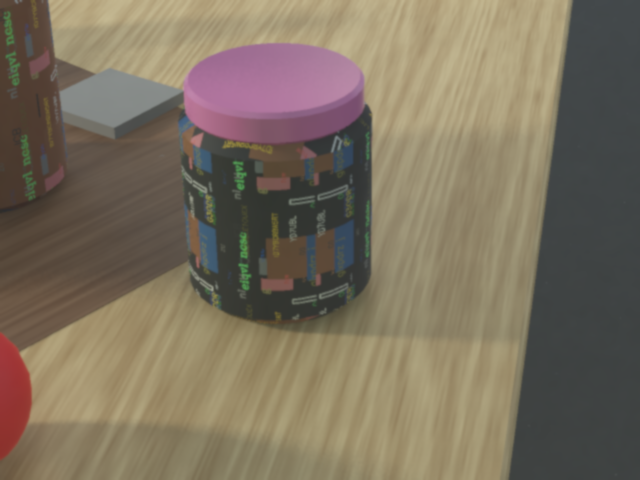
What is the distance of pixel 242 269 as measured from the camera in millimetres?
601

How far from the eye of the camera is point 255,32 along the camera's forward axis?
924mm

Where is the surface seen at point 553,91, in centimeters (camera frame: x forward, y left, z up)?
(83.4, -14.3, 9.1)

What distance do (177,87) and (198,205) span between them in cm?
26.2

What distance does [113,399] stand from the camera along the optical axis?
1.877ft

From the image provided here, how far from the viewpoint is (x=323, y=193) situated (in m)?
0.58

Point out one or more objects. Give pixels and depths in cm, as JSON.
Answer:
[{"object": "jar", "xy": [277, 181], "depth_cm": 57.5}]

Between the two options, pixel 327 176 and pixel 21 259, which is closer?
pixel 327 176

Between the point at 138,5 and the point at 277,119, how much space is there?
438 mm

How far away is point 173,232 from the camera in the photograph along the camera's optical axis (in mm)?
691

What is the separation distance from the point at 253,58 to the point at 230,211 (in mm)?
75

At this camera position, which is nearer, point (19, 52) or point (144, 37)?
point (19, 52)

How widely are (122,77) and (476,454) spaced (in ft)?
1.31

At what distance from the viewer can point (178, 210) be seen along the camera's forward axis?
711 mm

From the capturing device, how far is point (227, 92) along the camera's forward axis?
583mm

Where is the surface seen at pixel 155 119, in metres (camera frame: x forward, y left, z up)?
(0.807, 0.098, 0.072)

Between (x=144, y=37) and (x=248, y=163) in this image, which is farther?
(x=144, y=37)

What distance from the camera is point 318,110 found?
1.866 ft
